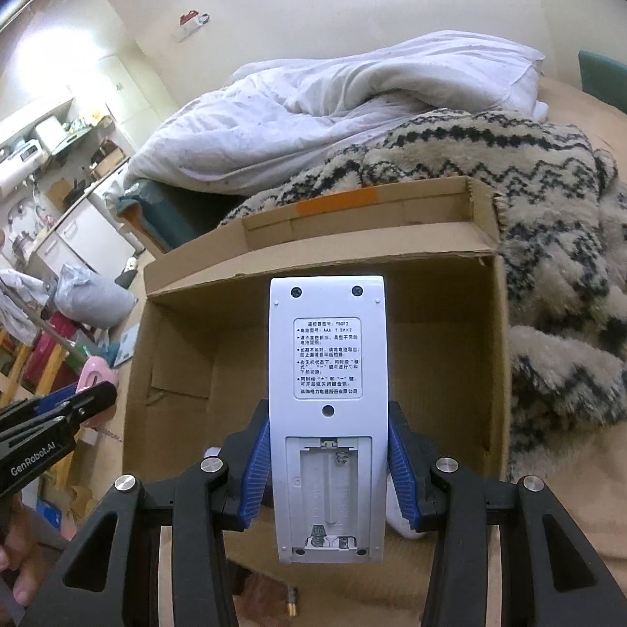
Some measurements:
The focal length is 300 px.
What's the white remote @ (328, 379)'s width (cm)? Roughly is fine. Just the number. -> 4
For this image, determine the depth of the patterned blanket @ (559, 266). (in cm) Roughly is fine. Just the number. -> 17
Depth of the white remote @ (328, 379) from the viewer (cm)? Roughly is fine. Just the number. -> 10
